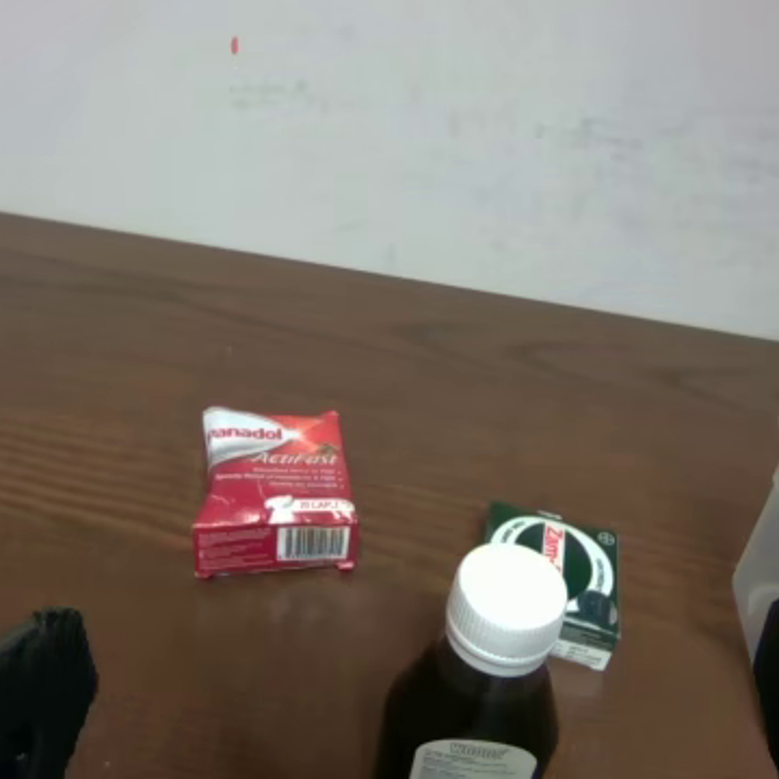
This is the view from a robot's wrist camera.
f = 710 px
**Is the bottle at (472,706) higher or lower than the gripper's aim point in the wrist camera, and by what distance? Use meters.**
To line the gripper up with the bottle at (472,706) in its own frame, it must move 0.085 meters down.

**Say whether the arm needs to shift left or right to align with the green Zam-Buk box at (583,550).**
With respect to the fingers, the green Zam-Buk box at (583,550) is located on the right.

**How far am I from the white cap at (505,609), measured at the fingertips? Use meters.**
The white cap at (505,609) sits 0.086 meters from the gripper's fingertips.

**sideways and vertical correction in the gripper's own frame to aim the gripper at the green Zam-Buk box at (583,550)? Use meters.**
In the gripper's own frame, pointing the fingers straight at the green Zam-Buk box at (583,550) calls for a shift of 0.079 meters right and 0.132 meters down.

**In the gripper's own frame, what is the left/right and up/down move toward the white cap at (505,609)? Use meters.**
To line the gripper up with the white cap at (505,609) in its own frame, it should move 0.025 meters right and 0.054 meters down.

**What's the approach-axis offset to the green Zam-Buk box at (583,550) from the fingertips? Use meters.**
To be level with the green Zam-Buk box at (583,550), the gripper must still advance 0.182 meters.

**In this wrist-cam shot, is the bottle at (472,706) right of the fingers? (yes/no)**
Yes.

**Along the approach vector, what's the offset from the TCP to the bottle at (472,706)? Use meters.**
In the pointing direction, the distance still to close between the jaws and the bottle at (472,706) is 0.060 meters.

